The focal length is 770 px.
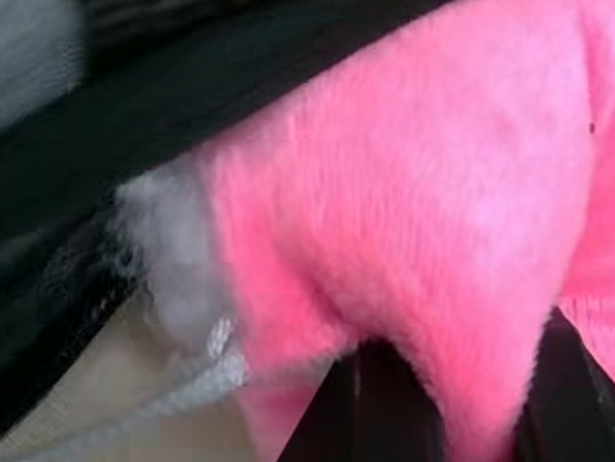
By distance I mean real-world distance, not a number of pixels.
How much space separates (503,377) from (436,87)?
2.8cm

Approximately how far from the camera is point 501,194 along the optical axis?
0.069m

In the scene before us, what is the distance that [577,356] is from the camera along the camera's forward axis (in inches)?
2.64

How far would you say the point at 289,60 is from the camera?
0.241ft

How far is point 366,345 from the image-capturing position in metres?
0.071

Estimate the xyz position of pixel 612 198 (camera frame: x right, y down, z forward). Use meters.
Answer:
(0.036, -0.004, 0.087)

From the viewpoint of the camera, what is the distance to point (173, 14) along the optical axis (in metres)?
0.070

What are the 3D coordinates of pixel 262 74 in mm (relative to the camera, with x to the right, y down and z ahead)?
(-4, -15, 73)

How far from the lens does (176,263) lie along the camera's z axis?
0.284 ft

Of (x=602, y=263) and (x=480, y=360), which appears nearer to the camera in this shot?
(x=480, y=360)

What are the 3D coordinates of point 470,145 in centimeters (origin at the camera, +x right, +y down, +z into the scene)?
(1.5, -0.8, 7.1)

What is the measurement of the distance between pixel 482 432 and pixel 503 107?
0.031 m

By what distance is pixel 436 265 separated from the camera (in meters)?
0.067

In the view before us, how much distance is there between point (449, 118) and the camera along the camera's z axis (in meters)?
0.072

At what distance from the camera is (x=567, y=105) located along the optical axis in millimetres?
78

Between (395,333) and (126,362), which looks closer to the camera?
(395,333)

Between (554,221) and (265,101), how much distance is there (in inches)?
1.19

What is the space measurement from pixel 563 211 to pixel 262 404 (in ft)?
0.122
